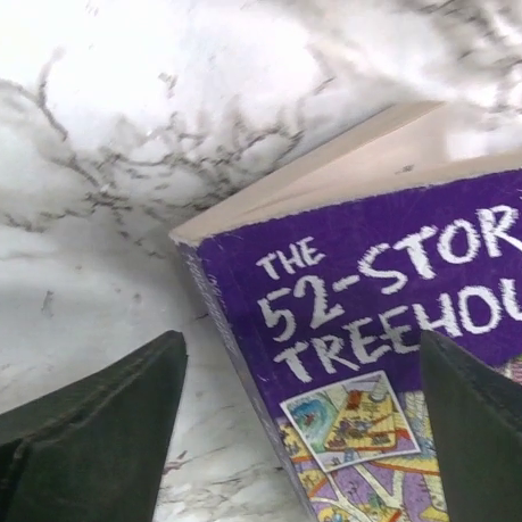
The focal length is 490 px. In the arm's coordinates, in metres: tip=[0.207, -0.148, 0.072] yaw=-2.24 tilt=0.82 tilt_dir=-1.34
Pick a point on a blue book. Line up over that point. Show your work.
Blue book: at (513, 250)
Going straight down, the gripper lands at: (301, 340)
Error right in the picture ≈ 0.041 m
Error up in the picture ≈ 0.030 m
Picture right, in the arm's axes = (cos(yaw), sin(yaw)) = (cos(-2.24), sin(-2.24)) = (-0.620, -0.784)
Picture up, in the arm's axes = (-sin(yaw), cos(yaw)) = (0.784, -0.620)
Move = error right · picture right + error up · picture up = 0.041 · (-0.620, -0.784) + 0.030 · (0.784, -0.620) = (-0.002, -0.051) m
Goal = tip + move = (0.207, -0.148) + (-0.002, -0.051) = (0.205, -0.199) m
Length of the move = √((-0.002)² + (-0.051)²) = 0.051 m
Lined up before moving (within 0.02 m)? 0.051 ≥ 0.02, so no
